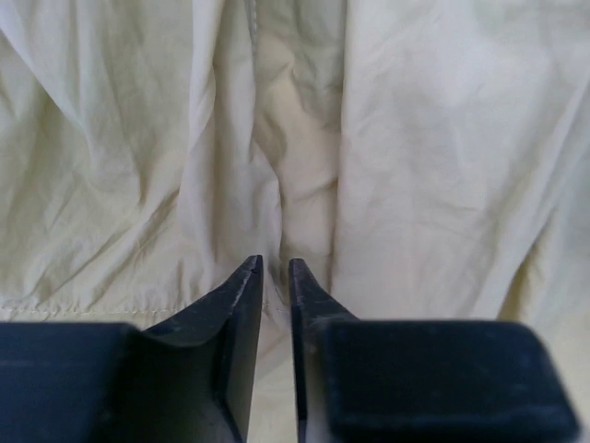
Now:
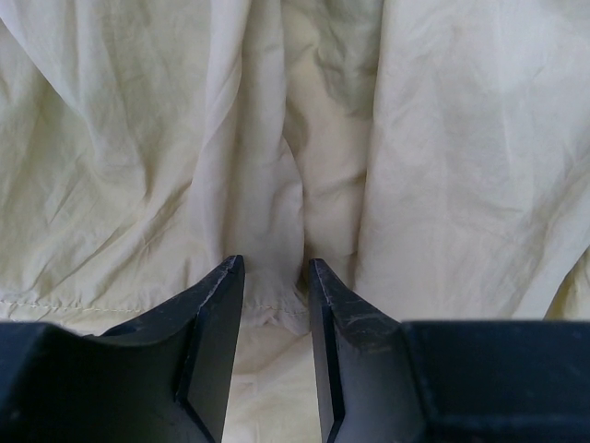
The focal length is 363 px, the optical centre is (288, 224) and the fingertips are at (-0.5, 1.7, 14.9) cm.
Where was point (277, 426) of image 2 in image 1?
[264, 426]
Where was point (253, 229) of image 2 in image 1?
[239, 230]
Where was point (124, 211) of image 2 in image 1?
[120, 217]
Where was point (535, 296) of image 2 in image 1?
[492, 286]
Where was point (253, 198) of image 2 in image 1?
[235, 200]
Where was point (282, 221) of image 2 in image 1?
[263, 222]
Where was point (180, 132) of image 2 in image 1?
[171, 141]
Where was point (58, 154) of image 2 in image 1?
[57, 165]
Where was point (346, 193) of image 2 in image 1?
[321, 198]
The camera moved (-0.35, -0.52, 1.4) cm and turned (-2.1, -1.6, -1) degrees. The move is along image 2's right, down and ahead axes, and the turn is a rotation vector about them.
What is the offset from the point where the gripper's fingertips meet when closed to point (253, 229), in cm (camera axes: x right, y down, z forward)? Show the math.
Match in image 1: (239, 230)
Lens distortion: small
With the camera's turn undone = (239, 230) rotated by (2.1, 1.6, 1) degrees = (249, 216)
Parallax in y = 216 - 229 = -13 px
Pixels from centre = 216 - 224 = -8 px
Depth = (focal length · move down - pixels from centre · move ahead) / parallax = (363 · (-0.52) - (-8) · 1.4) / (-13) = (-188.76 - (-11.2)) / (-13) = -177.56 / (-13) = 13.7 cm
Right of the camera = (x - centre x) · depth / focal length = (253 - 288) · 13.7 / 363 = -1.3 cm
Down from the camera = (y - centre y) · depth / focal length = (229 - 224) · 13.7 / 363 = 0.2 cm
From the fingertips = (right, down, depth) - fingertips = (-1.3, 0.2, 13.7) - (-0.5, 1.7, 14.9) = (-0.8, -1.5, -1.2) cm
Is that point where the fingertips would close? no
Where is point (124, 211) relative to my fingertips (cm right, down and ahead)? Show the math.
Match in image 1: (120, 217)
Lens distortion: small
With the camera's turn undone = (120, 217) rotated by (2.1, 1.6, 1) degrees = (132, 201)
Parallax in y = 201 - 211 = -10 px
Pixels from centre = 201 - 224 = -23 px
Depth = (focal length · move down - pixels from centre · move ahead) / parallax = (363 · (-0.52) - (-23) · 1.4) / (-10) = (-188.76 - (-32.2)) / (-10) = -156.56 / (-10) = 15.7 cm
Right of the camera = (x - centre x) · depth / focal length = (124 - 288) · 15.7 / 363 = -7.1 cm
Down from the camera = (y - centre y) · depth / focal length = (211 - 224) · 15.7 / 363 = -0.6 cm
From the fingertips = (right, down, depth) - fingertips = (-7.1, -0.6, 15.7) - (-0.5, 1.7, 14.9) = (-6.6, -2.3, 0.8) cm
Is that point where the fingertips would close? no
